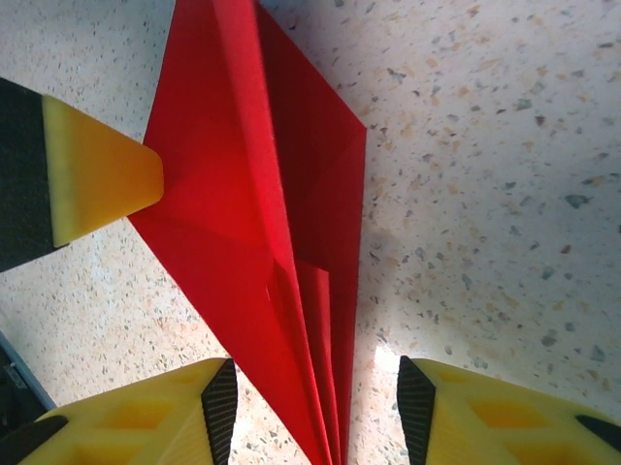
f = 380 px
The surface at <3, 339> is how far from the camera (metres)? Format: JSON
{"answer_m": 0.380}

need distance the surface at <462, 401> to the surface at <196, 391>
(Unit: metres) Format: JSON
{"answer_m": 0.049}

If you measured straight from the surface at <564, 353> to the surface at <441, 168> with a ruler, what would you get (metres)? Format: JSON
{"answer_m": 0.056}

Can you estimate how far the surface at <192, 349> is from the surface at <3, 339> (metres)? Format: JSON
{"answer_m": 0.325}

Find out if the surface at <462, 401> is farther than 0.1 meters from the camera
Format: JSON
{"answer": false}

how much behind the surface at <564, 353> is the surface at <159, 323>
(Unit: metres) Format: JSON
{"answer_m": 0.108}

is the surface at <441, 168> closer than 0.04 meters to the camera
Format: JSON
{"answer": false}

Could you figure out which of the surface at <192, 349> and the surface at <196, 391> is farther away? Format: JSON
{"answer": "surface at <192, 349>"}

